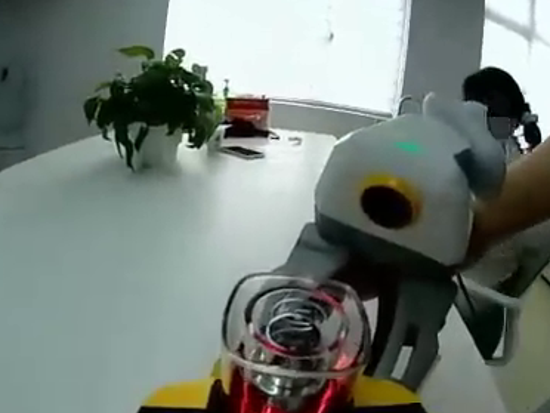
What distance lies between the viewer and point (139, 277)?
348mm

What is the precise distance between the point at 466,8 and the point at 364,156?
8.941 feet

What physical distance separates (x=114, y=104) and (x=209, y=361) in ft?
2.327

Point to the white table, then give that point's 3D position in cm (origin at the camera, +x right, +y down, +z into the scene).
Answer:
(21, 311), at (-28.5, 10.8, 24.8)

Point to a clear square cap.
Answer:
(292,370)

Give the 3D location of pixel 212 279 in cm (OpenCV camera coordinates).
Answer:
(-7.6, 8.6, 36.4)

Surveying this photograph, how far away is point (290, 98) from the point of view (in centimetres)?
222.9

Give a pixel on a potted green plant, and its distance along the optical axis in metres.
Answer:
(154,104), 0.700 metres

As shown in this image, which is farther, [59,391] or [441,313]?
[59,391]

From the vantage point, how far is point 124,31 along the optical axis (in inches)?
78.10

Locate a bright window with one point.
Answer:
(294, 0)

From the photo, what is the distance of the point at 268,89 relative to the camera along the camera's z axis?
222.2cm

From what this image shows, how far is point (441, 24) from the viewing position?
1855 mm

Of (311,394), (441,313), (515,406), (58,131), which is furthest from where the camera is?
(58,131)

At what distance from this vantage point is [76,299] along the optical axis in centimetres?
28.8

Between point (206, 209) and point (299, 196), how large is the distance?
0.216 m

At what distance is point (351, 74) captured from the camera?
214.0cm

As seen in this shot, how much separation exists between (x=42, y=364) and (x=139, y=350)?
0.331ft

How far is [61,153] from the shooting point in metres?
0.945

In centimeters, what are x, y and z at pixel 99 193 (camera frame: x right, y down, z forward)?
(-37.5, -3.6, 59.6)
